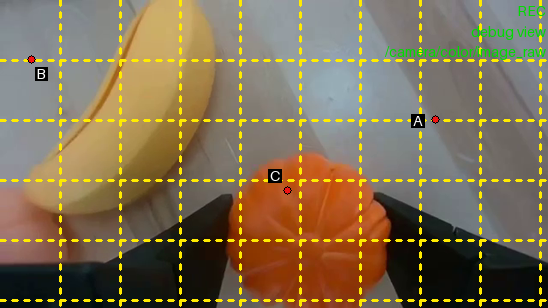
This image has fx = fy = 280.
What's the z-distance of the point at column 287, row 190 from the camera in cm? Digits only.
8.8
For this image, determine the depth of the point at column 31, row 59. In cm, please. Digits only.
12.5
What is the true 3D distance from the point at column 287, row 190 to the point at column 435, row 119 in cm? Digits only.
6.9
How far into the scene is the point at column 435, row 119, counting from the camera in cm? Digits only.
11.1
